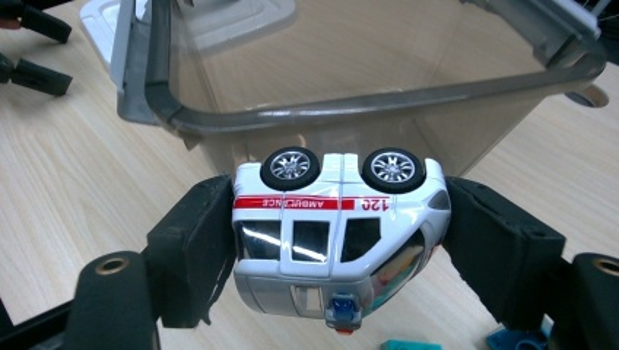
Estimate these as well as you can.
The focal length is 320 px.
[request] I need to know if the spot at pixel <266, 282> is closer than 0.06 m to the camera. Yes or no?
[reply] No
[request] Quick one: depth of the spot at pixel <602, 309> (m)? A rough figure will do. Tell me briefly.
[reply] Roughly 0.05 m from the viewpoint.
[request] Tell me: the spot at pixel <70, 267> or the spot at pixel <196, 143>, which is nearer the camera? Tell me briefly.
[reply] The spot at pixel <196, 143>, it seems.
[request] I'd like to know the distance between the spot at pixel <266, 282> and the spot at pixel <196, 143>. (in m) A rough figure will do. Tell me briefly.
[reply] It comes to 0.08 m.
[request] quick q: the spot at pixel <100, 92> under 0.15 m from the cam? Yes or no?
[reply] No
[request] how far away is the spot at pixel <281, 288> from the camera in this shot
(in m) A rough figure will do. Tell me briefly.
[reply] 0.08 m or so.
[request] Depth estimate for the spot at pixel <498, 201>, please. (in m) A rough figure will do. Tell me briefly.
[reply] I'd estimate 0.08 m.
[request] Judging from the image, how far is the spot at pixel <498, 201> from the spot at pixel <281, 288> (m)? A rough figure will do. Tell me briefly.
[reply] roughly 0.06 m
